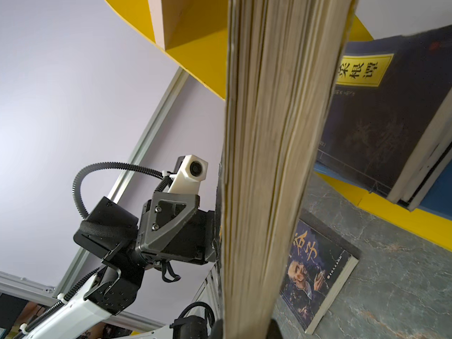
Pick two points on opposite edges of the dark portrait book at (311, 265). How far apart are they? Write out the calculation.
True size: about 16.2 cm
Endpoints: (287, 305), (333, 231)
Size in pixels = sqrt((333 - 287)^2 + (305 - 231)^2) = 87 px
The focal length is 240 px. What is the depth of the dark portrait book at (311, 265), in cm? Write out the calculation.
Depth = focal length * true size / size in pixels = 240 * 16.2 / 87 = 44.7 cm
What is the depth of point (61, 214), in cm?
63.9
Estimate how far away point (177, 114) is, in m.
0.65
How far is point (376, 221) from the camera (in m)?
0.40
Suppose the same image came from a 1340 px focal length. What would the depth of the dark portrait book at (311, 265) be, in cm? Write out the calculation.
Depth = focal length * true size / size in pixels = 1340 * 16.2 / 87 = 249.5 cm
